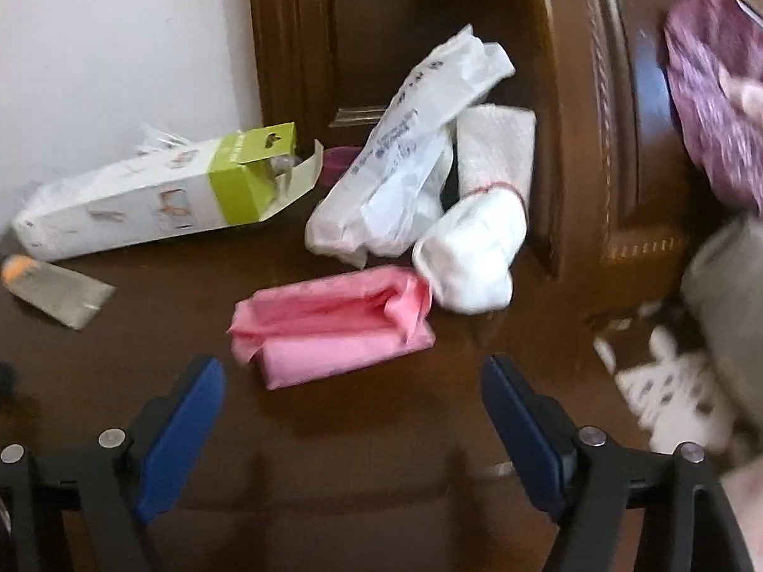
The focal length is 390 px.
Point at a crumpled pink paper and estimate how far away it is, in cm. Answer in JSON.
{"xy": [336, 335], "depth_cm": 13.2}
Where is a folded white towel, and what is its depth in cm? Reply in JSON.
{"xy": [499, 146], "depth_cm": 21.2}
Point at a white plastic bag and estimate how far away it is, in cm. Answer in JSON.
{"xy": [405, 165], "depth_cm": 16.5}
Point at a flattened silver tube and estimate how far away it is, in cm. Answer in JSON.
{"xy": [56, 294], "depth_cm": 18.9}
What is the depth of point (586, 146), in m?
0.20
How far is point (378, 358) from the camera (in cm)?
13.3
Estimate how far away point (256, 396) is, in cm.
15.0
